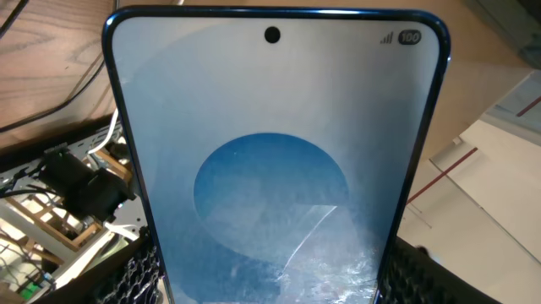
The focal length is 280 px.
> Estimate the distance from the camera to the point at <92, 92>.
48.7 cm
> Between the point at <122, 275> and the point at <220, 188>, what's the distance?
3.3 cm
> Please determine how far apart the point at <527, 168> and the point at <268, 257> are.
310.0 cm
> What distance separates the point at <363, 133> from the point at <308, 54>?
2.4 cm
